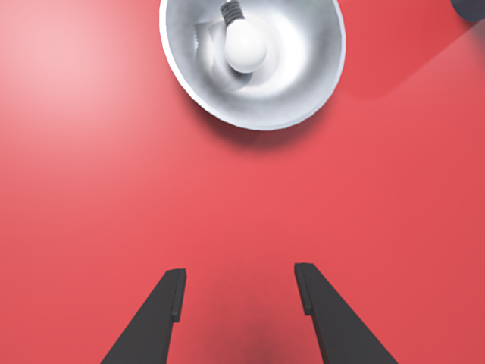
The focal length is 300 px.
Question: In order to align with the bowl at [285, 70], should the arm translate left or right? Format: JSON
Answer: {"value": "right"}

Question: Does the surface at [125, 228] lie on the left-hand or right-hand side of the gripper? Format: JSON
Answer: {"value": "left"}

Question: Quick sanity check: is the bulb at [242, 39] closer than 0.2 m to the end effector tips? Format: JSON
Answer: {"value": true}

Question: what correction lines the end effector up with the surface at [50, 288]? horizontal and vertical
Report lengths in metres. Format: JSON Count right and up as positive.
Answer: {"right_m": -0.117, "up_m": -0.080}

